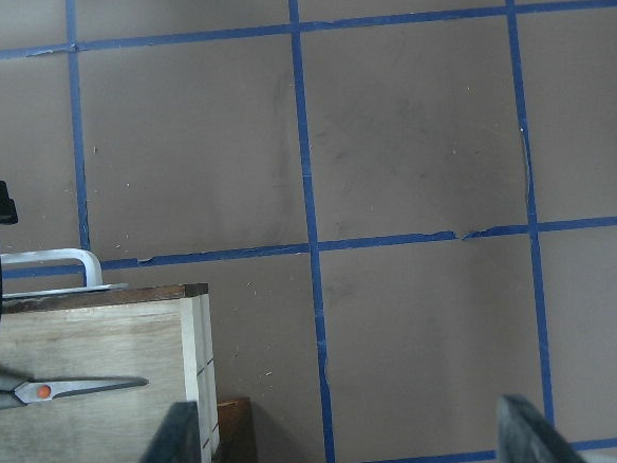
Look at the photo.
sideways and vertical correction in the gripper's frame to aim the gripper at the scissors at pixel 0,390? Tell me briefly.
You'd move 260 millimeters to the left and 91 millimeters down.
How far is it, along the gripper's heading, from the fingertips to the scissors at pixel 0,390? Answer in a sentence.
To be level with the scissors at pixel 0,390, the gripper must still advance 218 millimeters.
